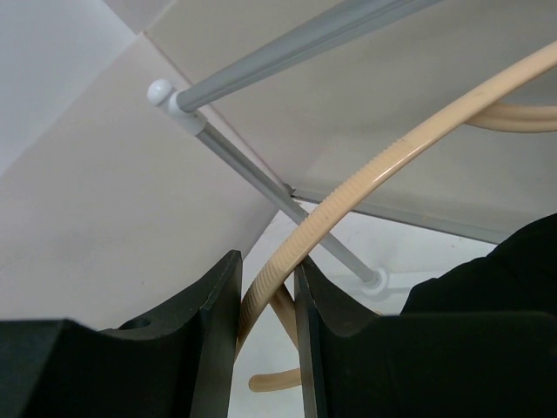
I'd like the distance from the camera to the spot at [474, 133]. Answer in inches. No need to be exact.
16 in
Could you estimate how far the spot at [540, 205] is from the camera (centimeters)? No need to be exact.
45 cm
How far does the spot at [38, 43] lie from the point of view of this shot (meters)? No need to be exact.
0.67 m
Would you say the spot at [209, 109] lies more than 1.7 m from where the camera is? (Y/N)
N
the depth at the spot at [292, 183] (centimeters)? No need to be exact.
100 cm
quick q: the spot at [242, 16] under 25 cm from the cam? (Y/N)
N
